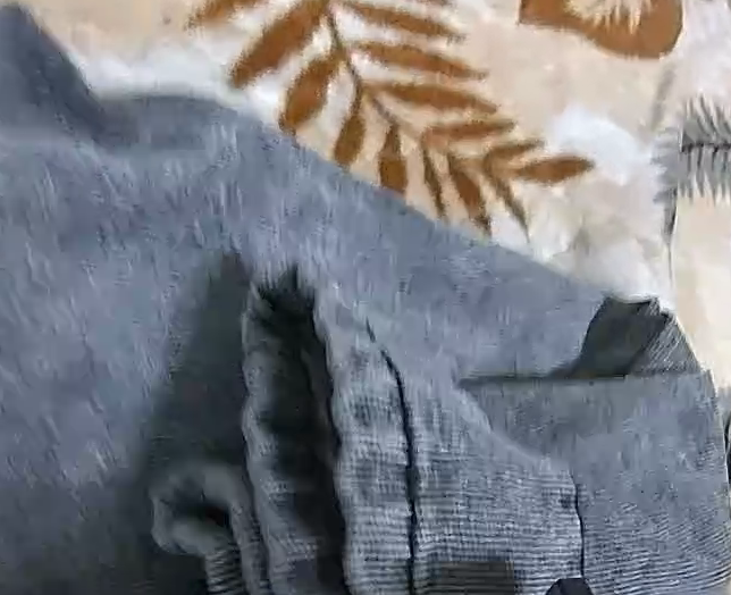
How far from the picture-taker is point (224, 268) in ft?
0.435

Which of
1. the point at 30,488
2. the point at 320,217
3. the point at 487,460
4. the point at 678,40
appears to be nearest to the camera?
the point at 30,488

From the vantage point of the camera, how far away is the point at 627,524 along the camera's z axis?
0.162 meters

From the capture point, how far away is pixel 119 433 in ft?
0.374

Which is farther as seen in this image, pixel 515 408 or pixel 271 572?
pixel 515 408

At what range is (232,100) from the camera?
172mm

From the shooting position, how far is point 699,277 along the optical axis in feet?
1.010

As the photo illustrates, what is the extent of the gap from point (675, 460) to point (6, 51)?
0.198 m

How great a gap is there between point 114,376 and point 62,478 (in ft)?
0.065

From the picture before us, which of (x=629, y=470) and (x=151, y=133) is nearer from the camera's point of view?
(x=151, y=133)

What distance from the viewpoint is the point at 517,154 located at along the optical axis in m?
0.238

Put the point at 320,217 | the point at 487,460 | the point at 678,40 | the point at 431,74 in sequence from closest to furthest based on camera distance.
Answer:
the point at 487,460 < the point at 320,217 < the point at 431,74 < the point at 678,40

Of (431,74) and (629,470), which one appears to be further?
(431,74)

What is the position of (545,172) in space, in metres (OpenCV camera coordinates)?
(0.064, -0.046, 0.244)

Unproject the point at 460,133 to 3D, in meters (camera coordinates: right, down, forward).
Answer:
(0.030, -0.054, 0.223)

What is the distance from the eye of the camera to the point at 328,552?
0.357 feet

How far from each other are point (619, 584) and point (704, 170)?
0.268 m

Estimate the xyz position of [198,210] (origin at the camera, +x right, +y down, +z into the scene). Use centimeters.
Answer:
(-3.2, -1.7, 13.2)

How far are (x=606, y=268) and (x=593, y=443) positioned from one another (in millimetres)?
88

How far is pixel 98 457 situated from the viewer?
0.364 feet

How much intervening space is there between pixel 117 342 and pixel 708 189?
329 millimetres

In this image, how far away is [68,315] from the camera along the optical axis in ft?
0.373

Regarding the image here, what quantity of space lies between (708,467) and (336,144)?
0.149m
